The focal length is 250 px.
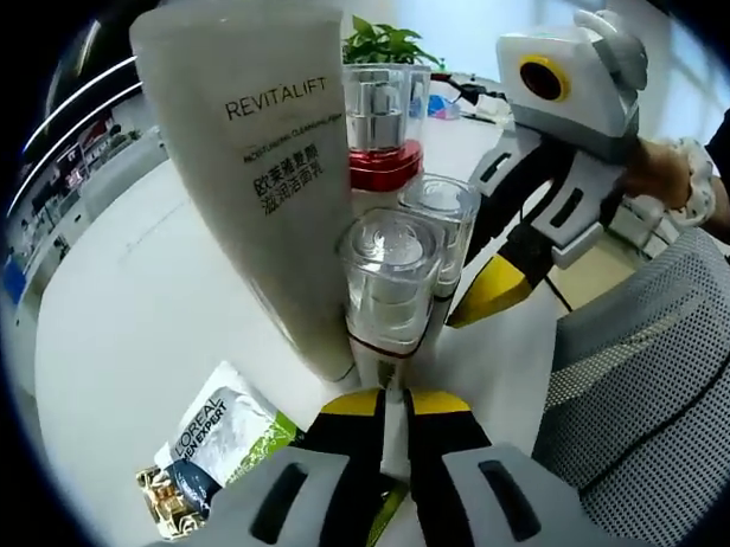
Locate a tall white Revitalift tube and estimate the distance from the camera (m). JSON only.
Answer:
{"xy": [261, 168], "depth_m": 0.045}

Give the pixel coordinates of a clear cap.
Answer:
[391,275]

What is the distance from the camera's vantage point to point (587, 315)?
146 mm

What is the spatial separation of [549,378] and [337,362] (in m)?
0.159

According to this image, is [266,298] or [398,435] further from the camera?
[398,435]

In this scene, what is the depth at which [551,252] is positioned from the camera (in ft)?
0.304

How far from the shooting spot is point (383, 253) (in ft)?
0.223

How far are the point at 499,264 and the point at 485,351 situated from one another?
0.087m

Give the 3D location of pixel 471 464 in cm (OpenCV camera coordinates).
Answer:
(2.7, 5.1, 4.8)

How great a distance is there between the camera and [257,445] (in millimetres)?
121

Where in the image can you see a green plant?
(385, 44)

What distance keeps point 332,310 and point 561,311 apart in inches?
8.40

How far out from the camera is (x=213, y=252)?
9.97 inches

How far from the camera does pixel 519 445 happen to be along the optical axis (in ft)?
0.368

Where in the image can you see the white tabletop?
(138, 334)

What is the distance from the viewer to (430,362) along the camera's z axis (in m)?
0.162

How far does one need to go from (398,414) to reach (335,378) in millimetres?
50

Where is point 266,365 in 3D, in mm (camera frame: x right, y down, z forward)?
(-73, 65, 163)

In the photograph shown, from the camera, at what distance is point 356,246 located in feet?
0.231

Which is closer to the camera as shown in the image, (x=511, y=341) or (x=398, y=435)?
(x=398, y=435)

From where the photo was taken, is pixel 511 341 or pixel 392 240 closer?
pixel 392 240
